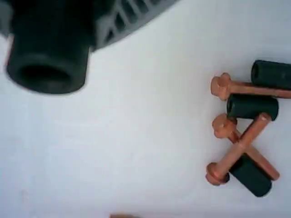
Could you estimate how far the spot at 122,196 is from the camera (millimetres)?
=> Roughly 276 mm.
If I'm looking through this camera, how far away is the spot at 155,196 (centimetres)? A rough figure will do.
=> Roughly 28 cm.
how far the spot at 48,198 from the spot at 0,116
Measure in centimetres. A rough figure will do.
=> Roughly 13 cm.
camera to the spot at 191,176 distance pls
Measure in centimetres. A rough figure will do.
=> Roughly 28 cm.
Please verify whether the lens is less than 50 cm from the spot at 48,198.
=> Yes.
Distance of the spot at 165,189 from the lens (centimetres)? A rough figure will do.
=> Roughly 28 cm.
